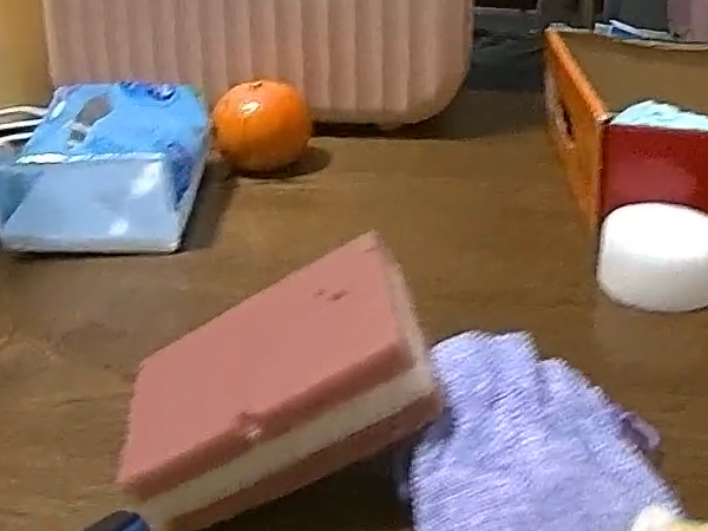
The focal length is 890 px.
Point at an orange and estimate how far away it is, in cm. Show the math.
Position in the image: (261, 128)
Opposite edges: (259, 79), (266, 176)
Apparent size = √((266 - 259)² + (176 - 79)²) = 97 px
Physical size ≈ 6.2 cm
Distance = focal length · physical size / apparent size = 890 · 6.2 / 97 = 56.9 cm
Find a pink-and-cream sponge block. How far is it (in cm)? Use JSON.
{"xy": [277, 389], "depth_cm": 25.9}
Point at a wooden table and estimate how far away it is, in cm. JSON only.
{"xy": [327, 209], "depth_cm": 50.7}
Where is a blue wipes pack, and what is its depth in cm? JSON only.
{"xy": [109, 165], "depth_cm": 42.5}
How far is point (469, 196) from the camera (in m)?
0.53
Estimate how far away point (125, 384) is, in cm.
34.9
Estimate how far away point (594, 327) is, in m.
0.40
